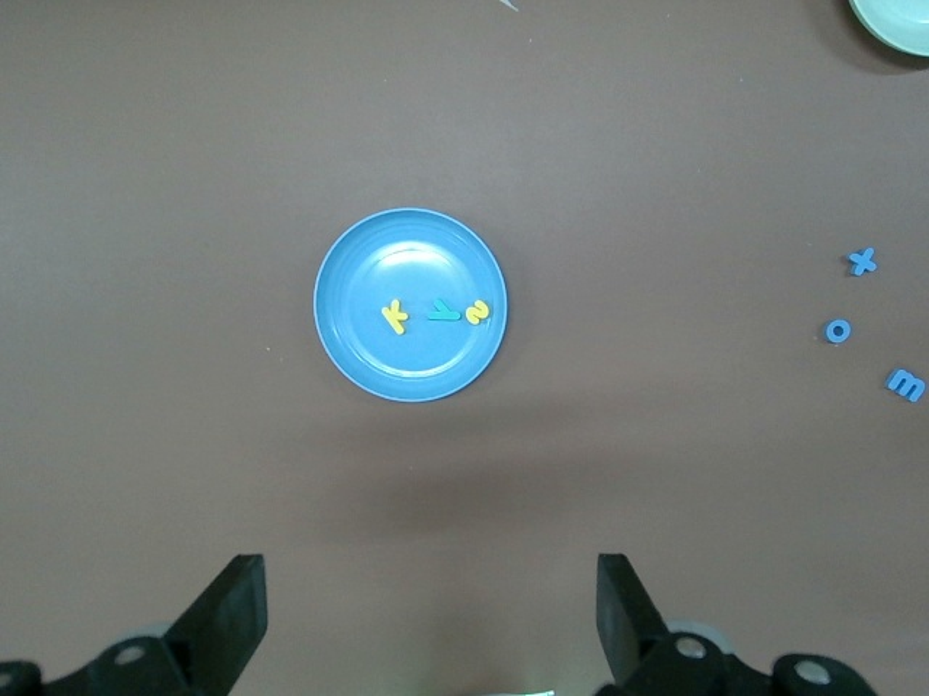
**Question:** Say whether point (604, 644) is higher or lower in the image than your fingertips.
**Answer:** lower

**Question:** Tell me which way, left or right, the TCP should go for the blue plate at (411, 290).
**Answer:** left

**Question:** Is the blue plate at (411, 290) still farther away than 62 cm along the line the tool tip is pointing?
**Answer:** no

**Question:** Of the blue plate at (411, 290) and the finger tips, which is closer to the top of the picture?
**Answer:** the blue plate at (411, 290)

